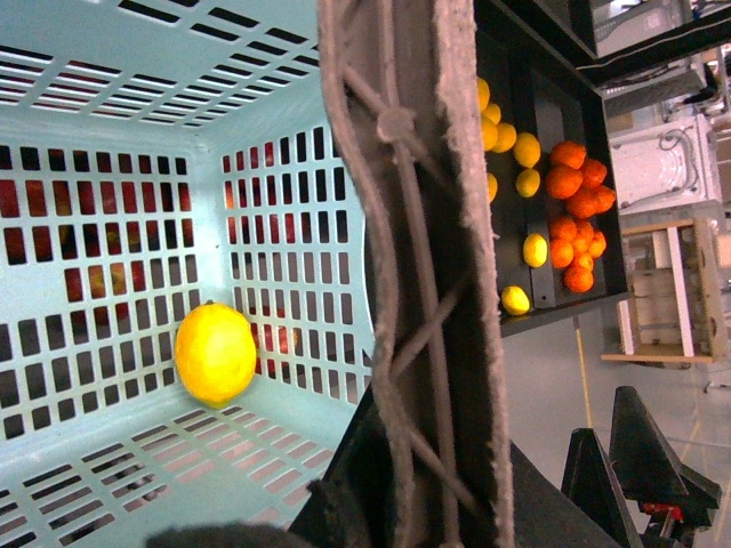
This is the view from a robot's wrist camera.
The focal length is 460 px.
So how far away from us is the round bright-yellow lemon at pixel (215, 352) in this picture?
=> About 27.0 centimetres.
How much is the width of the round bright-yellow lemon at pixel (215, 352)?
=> Around 5.6 centimetres, I'd say.
